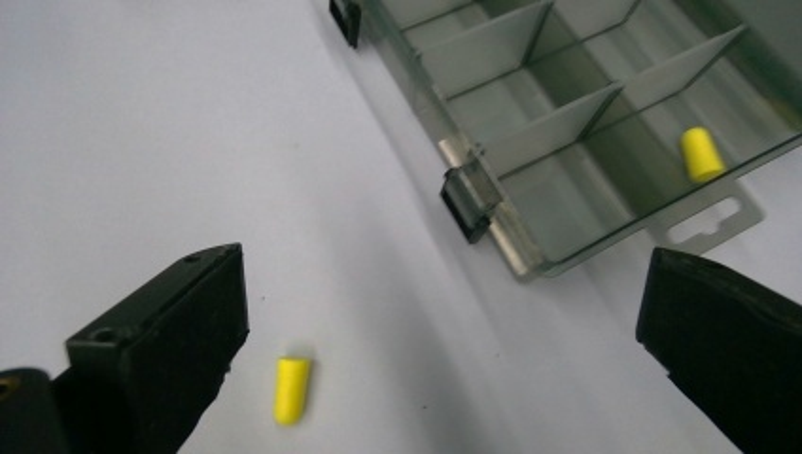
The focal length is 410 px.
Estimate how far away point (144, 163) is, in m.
0.197
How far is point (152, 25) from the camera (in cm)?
22.3
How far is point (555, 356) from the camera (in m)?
0.167
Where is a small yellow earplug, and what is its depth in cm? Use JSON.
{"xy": [294, 367], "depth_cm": 15.6}
